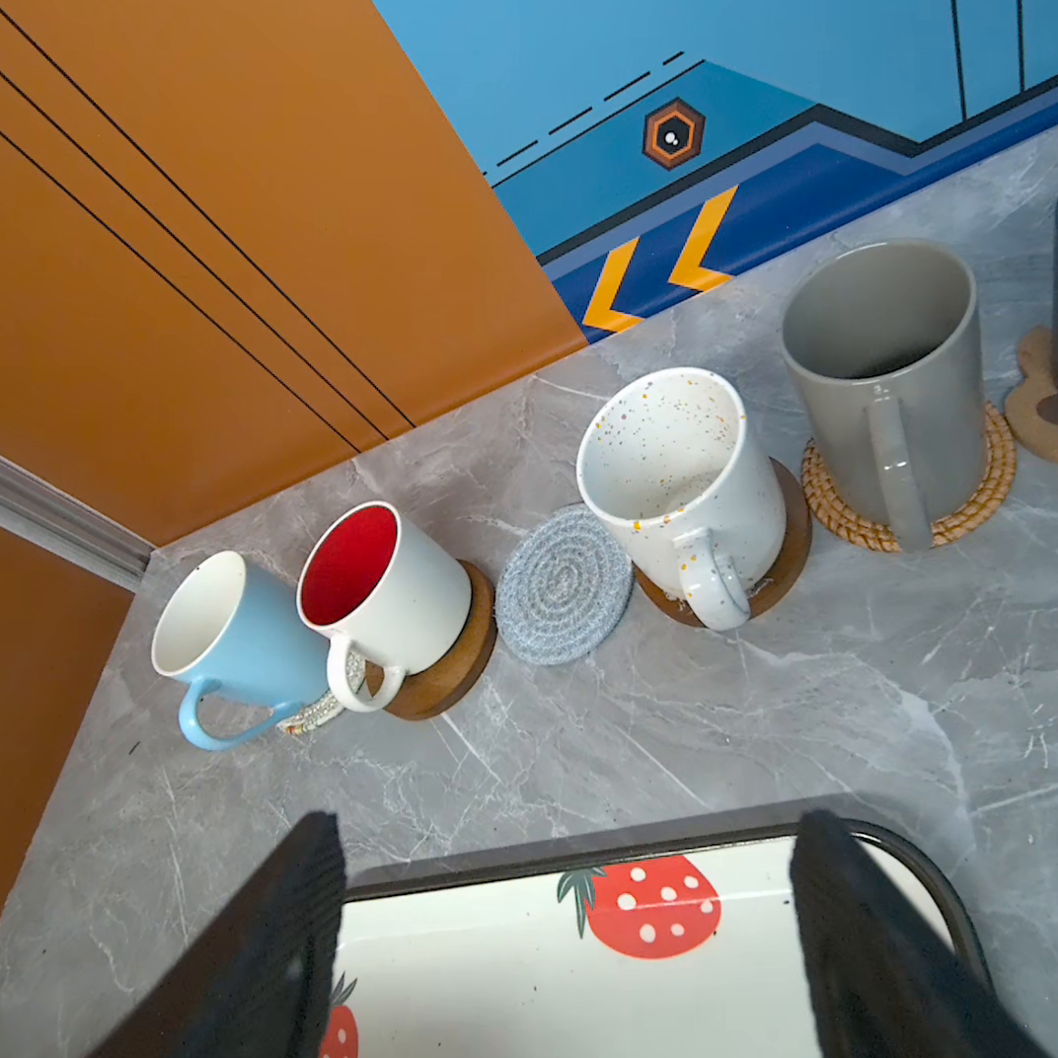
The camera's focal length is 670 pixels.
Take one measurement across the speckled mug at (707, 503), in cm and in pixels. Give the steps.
Actual size ≈ 11.8 cm
Opposite edges: (616, 394), (765, 572)
Size in pixels = √((765 − 616)² + (572 − 394)²) = 232 px
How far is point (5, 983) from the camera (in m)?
0.51
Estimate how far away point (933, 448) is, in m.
0.30
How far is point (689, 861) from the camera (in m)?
0.31
